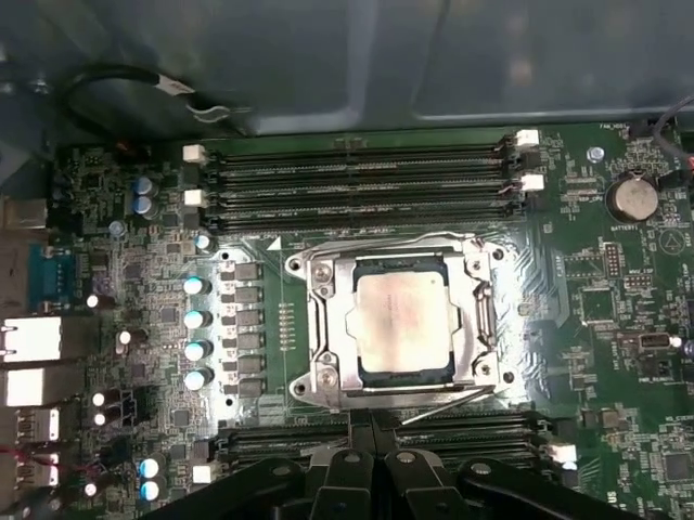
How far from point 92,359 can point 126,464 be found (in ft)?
0.161

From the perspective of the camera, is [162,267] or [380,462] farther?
[162,267]

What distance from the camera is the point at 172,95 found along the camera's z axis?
0.553ft

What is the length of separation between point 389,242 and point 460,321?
4.7 centimetres

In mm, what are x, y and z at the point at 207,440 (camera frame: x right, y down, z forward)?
(-56, 71, 174)

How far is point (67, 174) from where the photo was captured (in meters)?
0.203

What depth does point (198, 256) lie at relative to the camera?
199 mm

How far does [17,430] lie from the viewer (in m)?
0.174

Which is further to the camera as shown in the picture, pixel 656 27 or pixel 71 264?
pixel 71 264

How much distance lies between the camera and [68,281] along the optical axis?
0.195 m

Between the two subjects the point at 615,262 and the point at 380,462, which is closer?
the point at 380,462

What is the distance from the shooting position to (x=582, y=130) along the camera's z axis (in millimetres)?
208

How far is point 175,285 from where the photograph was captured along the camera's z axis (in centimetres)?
19.7

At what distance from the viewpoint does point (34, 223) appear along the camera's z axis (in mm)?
174

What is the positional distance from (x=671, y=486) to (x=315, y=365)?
169 mm

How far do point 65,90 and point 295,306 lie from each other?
12.0 cm

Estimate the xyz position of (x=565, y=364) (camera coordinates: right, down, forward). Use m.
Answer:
(0.101, 0.046, 0.196)

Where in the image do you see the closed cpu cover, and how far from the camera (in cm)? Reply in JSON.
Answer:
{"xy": [477, 314], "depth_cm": 19.2}
